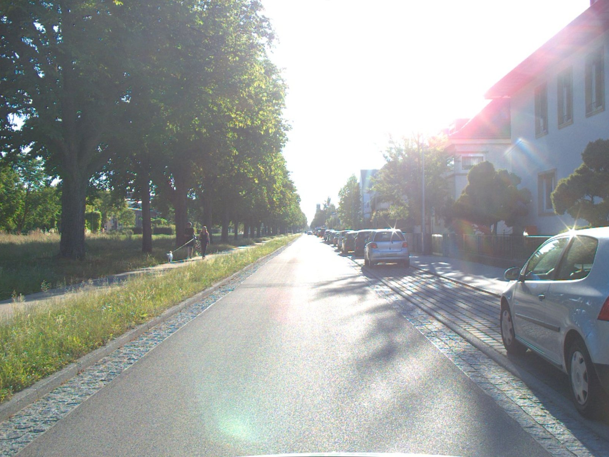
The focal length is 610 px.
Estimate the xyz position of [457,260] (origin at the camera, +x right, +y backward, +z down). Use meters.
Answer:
(6.90, -27.49, 1.37)

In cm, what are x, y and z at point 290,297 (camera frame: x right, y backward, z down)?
(-31, -1413, 150)

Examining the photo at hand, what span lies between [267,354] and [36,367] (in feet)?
8.41

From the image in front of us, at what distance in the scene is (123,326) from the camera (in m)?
9.17

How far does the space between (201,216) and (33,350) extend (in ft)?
187

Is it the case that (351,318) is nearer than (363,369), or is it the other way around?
(363,369)

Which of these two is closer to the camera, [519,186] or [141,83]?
[141,83]

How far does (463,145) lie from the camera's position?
40454 millimetres

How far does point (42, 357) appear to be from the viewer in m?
6.49

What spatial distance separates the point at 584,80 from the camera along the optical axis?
70.0 ft

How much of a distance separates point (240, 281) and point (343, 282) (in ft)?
11.5

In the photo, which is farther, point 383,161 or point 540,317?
point 383,161

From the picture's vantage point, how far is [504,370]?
264 inches

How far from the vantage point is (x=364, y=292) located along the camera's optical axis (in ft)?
50.5

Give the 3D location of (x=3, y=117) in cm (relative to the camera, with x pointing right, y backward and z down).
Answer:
(-870, -1808, -305)

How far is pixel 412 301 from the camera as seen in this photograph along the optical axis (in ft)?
44.5

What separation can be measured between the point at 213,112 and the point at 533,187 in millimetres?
14475

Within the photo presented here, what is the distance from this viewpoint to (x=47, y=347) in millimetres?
6956

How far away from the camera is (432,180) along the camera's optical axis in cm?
3763

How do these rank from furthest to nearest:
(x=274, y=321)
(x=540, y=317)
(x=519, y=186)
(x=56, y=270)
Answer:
(x=519, y=186) → (x=56, y=270) → (x=274, y=321) → (x=540, y=317)

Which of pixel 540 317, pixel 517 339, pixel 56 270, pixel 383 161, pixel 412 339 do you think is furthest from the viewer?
pixel 383 161

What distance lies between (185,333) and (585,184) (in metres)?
11.8

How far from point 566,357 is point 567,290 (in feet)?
1.91
